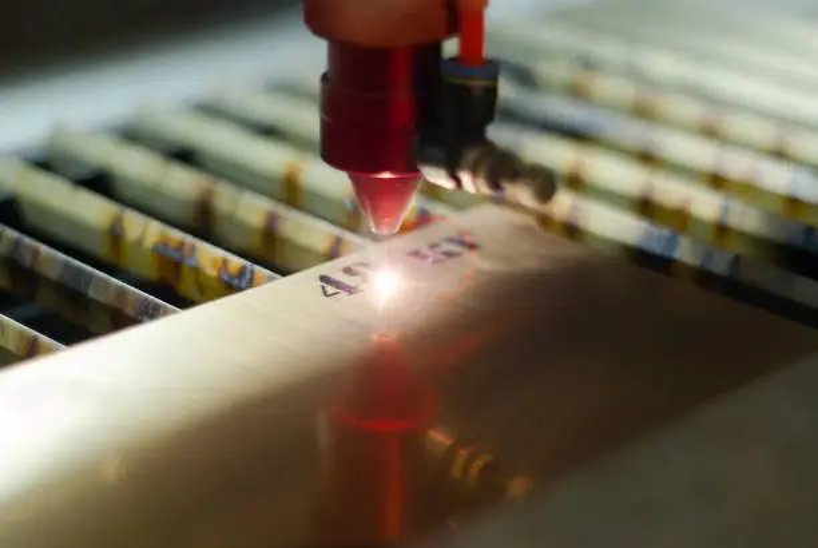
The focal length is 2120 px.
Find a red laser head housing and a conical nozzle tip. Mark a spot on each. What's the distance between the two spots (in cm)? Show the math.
Red laser head housing: pixel (378, 122), depth ~ 48.8 cm
Conical nozzle tip: pixel (385, 198), depth ~ 50.3 cm
Offset across the image ~ 1.7 cm
Depth offset = 50.3 - 48.8 = 1.5 cm
Distance = sqrt(offset across the image**2 + depth offset**2) = sqrt(1.7**2 + 1.5**2) = 2.3 cm
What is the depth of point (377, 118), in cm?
48.7
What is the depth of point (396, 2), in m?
0.464
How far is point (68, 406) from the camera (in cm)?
49.7
